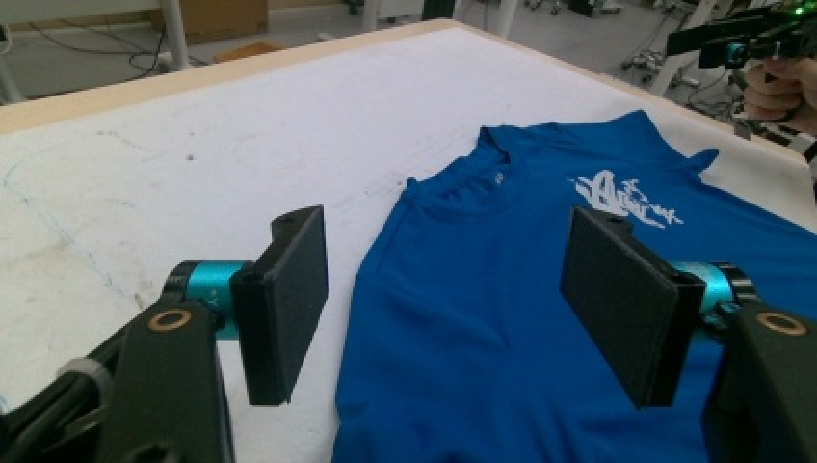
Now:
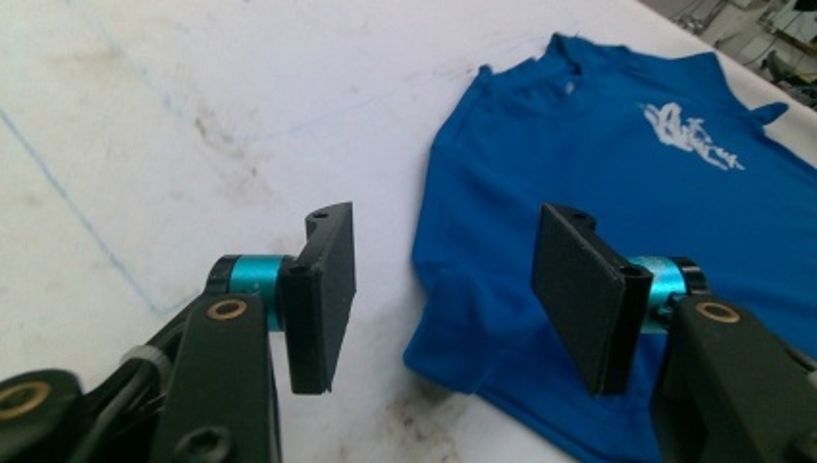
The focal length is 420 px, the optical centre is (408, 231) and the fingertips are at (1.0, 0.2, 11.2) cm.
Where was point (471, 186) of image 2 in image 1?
[395, 310]
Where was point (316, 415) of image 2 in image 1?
out of view
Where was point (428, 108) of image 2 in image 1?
[359, 232]
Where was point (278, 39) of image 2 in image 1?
[217, 193]
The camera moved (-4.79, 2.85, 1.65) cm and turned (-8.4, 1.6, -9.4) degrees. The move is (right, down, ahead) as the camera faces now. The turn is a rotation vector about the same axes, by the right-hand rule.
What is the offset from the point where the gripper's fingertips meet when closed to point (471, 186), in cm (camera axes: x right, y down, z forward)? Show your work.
In image 1: (395, 310)
Lens distortion: small
Corrected for the turn = (395, 310) rotated by (8.4, -1.6, 9.4) degrees = (376, 244)
Disparity in x = 376 - 471 = -95 px
Pixels from centre = 376 - 408 = -32 px
Depth = (focal length · move right - pixels from centre · move ahead) / disparity = (420 · (-4.79) - (-32) · 1.65) / (-95) = (-2011.8 - (-52.8)) / (-95) = -1959 / (-95) = 20.6 cm
Right of the camera = (x - centre x) · depth / focal length = (471 - 408) · 20.6 / 420 = 3.1 cm
Down from the camera = (y - centre y) · depth / focal length = (186 - 231) · 20.6 / 420 = -2.2 cm
Offset = (right, down, depth) - fingertips = (3.1, -2.2, 20.6) - (1.0, 0.2, 11.2) = (2.1, -2.4, 9.4) cm
Between the fingers? no
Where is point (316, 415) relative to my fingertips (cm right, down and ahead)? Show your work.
In image 1: out of view, so can't triangulate
Depth ≈ 12.7 cm
Right of the camera = (x - centre x) · depth / focal length = (316 - 408) · 12.7 / 420 = -2.8 cm
Down from the camera = (y - centre y) · depth / focal length = (415 - 231) · 12.7 / 420 = 5.6 cm
Offset = (right, down, depth) - fingertips = (-2.8, 5.6, 12.7) - (1.0, 0.2, 11.2) = (-3.8, 5.4, 1.5) cm
Between the fingers? no
